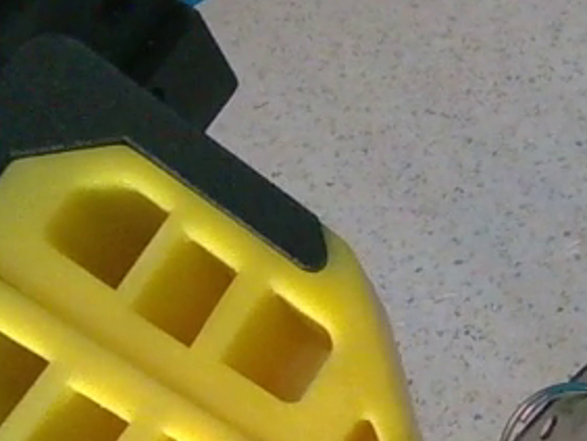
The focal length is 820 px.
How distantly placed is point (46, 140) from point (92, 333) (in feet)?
0.070

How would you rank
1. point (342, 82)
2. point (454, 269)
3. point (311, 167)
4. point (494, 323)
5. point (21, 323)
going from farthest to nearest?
point (342, 82) → point (311, 167) → point (454, 269) → point (494, 323) → point (21, 323)

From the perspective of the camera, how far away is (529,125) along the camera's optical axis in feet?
1.287

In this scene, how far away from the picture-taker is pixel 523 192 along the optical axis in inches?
14.50

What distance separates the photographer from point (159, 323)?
0.095m

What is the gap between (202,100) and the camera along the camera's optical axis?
154 millimetres

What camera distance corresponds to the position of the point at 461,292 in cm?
34.9

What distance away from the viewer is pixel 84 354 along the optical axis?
9.1 centimetres

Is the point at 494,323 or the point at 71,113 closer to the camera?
the point at 71,113

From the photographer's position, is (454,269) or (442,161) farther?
(442,161)

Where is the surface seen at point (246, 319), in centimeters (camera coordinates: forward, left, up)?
(9.3, 0.5, -1.1)

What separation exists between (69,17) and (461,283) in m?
0.253

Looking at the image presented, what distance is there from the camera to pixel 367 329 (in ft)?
0.309

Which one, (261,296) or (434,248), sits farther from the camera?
(434,248)

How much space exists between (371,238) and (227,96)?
0.239 meters

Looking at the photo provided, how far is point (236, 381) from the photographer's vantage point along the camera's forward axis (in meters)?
0.092

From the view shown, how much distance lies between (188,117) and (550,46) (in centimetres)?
31.6

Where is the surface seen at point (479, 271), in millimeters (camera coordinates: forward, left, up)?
(351, -81, -22)

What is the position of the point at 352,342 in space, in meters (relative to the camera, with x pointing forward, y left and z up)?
(0.094, -0.007, -0.014)

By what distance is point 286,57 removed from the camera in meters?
0.507

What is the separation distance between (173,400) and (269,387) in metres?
0.012

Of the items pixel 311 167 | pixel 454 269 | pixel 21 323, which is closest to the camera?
pixel 21 323

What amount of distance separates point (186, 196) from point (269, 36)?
1.462ft
